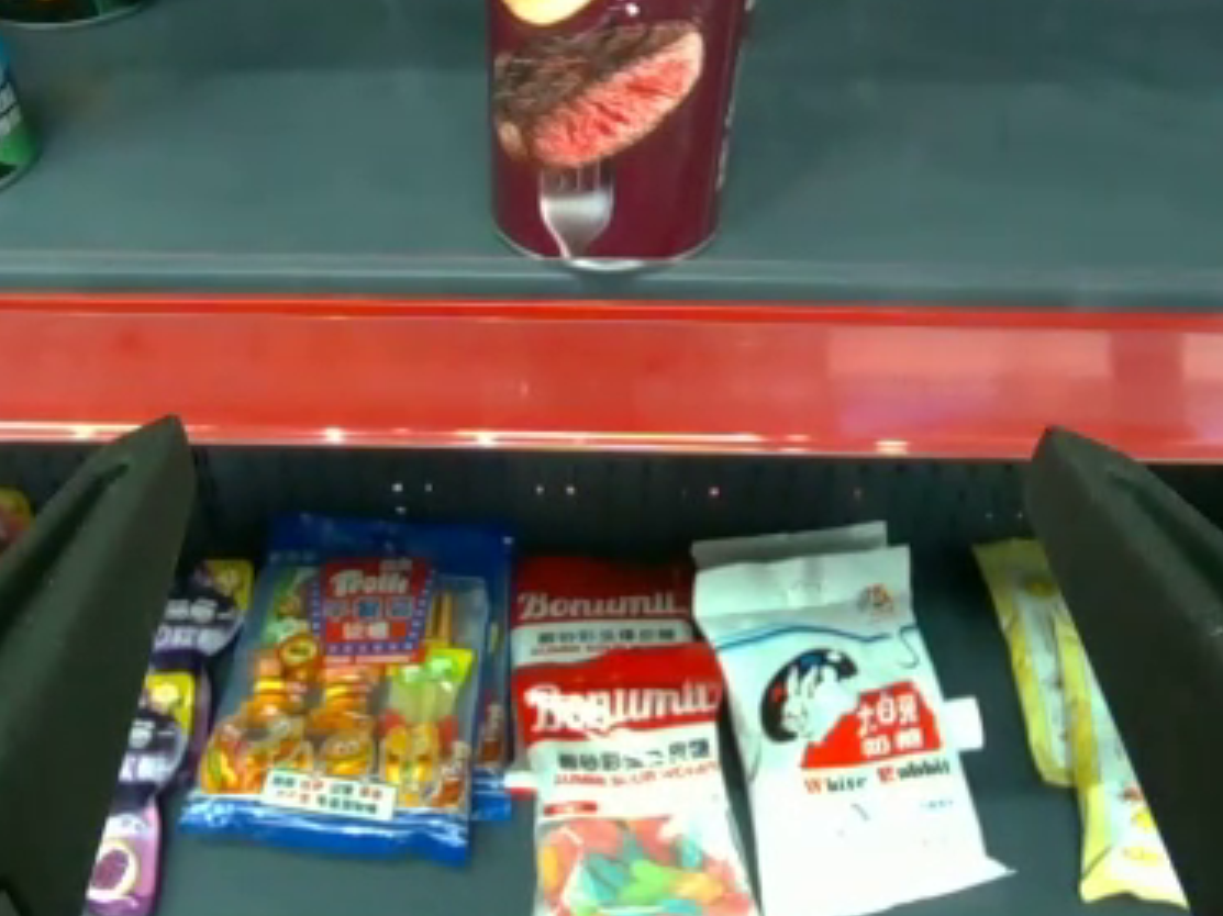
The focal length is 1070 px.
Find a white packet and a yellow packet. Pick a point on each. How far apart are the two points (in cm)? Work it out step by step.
White packet: at (871, 835), depth ~ 59.5 cm
Yellow packet: at (1016, 568), depth ~ 74.2 cm
Difference in the image plane ~ 20.5 cm
Depth difference = 74.2 - 59.5 = 14.7 cm
Distance = sqrt(difference in the image plane**2 + depth difference**2) = sqrt(20.5**2 + 14.7**2) = 25.2 cm
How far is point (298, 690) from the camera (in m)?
0.646
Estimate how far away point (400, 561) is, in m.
0.714
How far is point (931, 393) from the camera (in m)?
0.280
